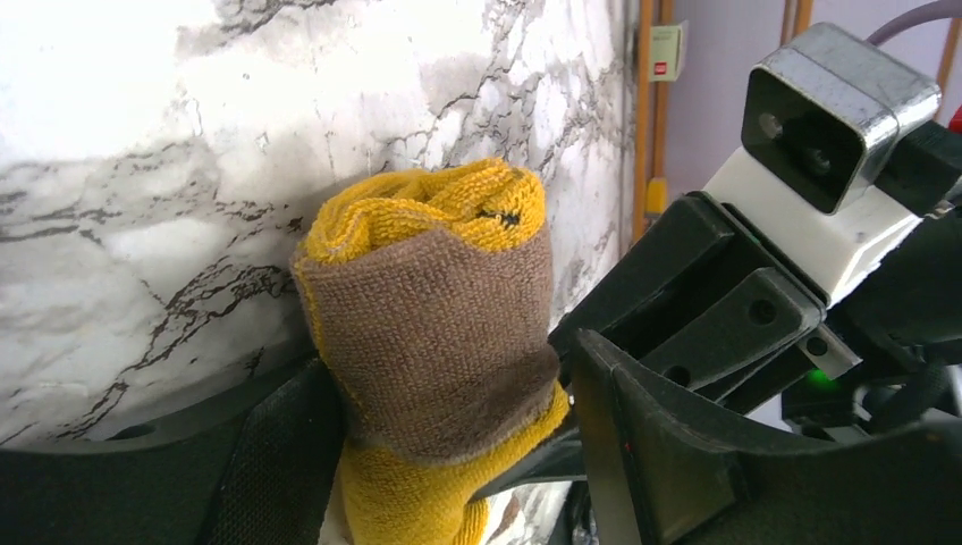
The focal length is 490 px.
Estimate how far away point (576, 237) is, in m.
0.391
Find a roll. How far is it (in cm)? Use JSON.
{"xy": [431, 329], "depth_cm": 10.9}
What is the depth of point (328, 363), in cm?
11.5
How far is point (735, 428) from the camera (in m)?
0.075
